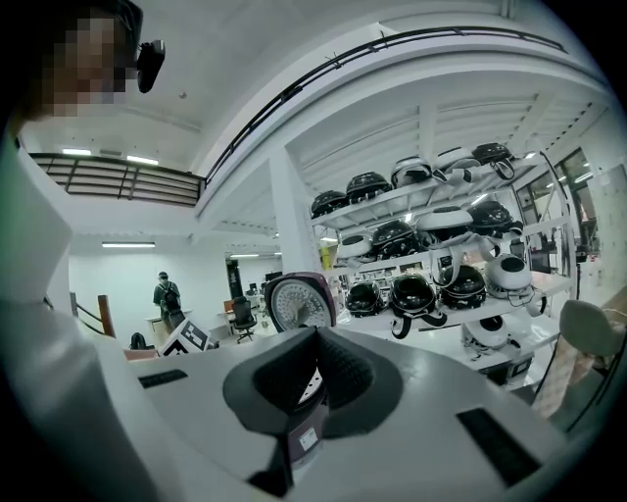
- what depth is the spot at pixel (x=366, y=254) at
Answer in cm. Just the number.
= 104
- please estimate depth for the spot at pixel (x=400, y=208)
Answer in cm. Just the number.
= 125
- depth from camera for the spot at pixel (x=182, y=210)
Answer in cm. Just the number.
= 233
